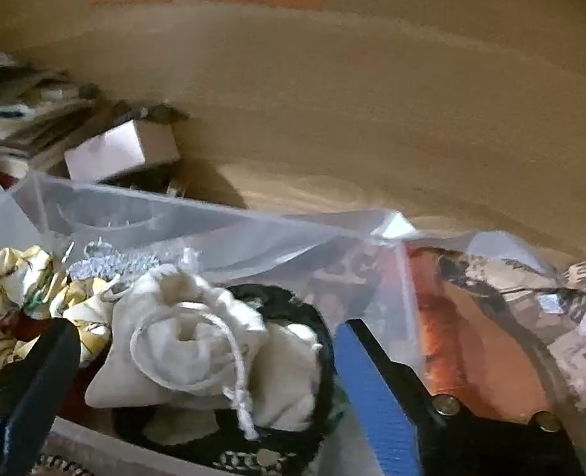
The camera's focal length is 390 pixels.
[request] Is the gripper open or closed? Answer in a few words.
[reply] It is open.
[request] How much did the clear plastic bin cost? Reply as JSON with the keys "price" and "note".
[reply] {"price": null, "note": "The photo doesn't show what the bin cost, so I can't tell."}
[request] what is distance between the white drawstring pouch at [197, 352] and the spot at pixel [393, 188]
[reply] 0.247 m.
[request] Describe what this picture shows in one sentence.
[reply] A gripper reaches toward a clear plastic bin holding a bundled off-white cloth item with a cord, a patterned yellow and white cloth and some dark material, with a plain brown surface behind it.
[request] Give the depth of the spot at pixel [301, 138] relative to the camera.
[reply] 0.316 m.
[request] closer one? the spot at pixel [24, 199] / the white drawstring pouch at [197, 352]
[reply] The white drawstring pouch at [197, 352].
